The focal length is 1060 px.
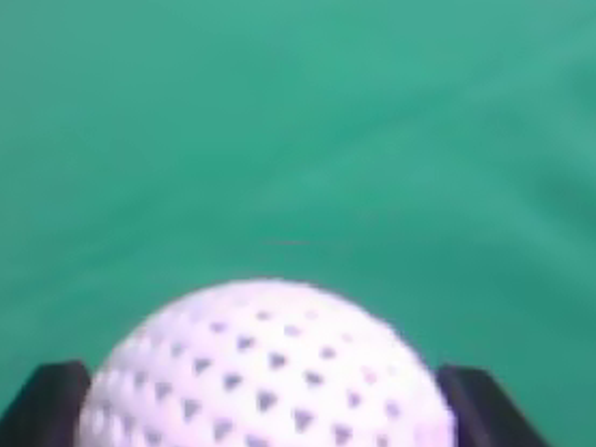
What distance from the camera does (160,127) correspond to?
0.970 ft

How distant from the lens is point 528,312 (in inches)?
11.60

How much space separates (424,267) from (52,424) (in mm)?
203

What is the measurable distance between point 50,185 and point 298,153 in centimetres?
7.0

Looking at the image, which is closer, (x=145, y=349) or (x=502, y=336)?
(x=145, y=349)

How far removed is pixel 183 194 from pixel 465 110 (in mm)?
82

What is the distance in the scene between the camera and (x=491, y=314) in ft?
0.967

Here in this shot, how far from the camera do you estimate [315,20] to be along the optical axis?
0.967 feet

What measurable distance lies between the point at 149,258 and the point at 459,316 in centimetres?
8.7

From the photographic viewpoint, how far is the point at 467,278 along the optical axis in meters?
0.295

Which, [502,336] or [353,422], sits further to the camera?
[502,336]

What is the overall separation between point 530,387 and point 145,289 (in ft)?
0.358

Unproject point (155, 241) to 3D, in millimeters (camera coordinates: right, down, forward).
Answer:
(-40, 5, 296)

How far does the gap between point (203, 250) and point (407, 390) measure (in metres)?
0.196

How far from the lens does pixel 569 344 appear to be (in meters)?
0.295

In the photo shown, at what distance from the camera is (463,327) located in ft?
0.968

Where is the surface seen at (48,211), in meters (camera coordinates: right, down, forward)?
(-0.070, -0.003, 0.296)

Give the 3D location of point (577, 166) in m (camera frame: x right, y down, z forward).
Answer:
(0.076, -0.016, 0.294)

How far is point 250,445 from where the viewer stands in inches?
3.75

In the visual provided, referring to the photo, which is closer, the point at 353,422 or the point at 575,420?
the point at 353,422

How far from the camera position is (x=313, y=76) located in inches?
11.61
